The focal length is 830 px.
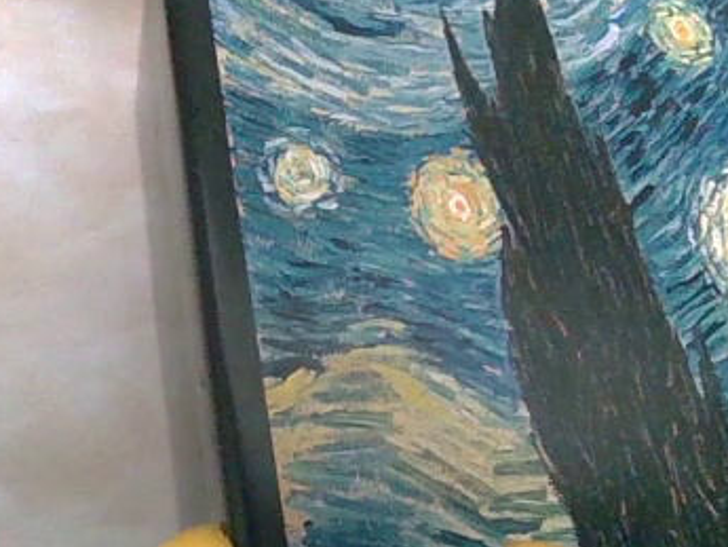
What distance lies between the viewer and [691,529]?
0.10 metres

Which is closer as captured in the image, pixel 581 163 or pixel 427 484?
pixel 427 484

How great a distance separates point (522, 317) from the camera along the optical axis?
4.05 inches

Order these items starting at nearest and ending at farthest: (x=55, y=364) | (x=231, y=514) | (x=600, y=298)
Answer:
(x=231, y=514) < (x=600, y=298) < (x=55, y=364)

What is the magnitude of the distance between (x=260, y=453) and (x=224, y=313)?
0.051 feet

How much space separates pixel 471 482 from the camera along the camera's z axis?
0.306 ft

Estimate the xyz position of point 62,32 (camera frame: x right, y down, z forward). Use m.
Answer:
(-0.071, -0.057, 0.198)

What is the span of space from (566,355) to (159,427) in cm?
9.9

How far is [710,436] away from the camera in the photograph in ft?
0.34

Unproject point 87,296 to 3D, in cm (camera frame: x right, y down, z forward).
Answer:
(-5.9, 0.5, 17.7)

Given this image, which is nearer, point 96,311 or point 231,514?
point 231,514

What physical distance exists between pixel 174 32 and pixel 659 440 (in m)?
0.08

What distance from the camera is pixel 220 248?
0.307 ft

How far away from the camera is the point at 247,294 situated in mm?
93

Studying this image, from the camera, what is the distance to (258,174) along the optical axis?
98 millimetres

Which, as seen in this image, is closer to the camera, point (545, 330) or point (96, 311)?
point (545, 330)

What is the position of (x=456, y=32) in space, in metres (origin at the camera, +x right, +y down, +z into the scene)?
(0.013, -0.034, 0.116)

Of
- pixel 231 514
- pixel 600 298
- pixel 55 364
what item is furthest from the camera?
pixel 55 364

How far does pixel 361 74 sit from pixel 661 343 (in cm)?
5.3

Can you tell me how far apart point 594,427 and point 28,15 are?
164 mm

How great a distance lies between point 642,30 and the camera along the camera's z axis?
0.13 meters

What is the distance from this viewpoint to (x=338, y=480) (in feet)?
0.29

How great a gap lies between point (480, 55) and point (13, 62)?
124 mm
